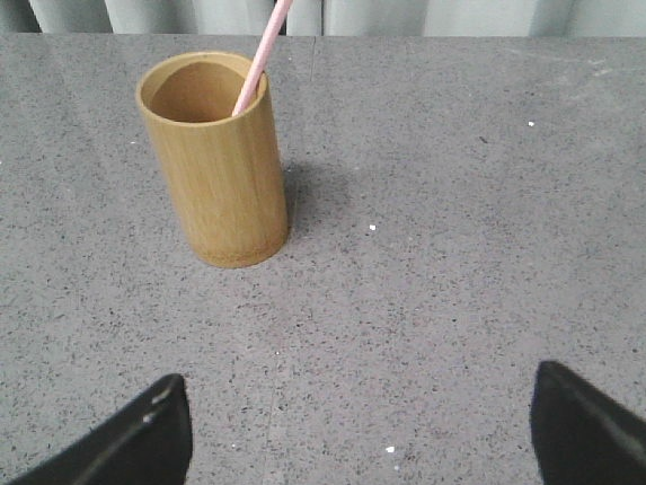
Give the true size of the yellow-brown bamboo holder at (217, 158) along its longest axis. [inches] 5.7 inches
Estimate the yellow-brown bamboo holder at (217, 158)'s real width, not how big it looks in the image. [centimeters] 7.1 centimeters
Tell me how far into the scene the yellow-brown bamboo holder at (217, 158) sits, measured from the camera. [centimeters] 32.6 centimeters
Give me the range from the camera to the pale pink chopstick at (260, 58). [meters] 0.336 meters
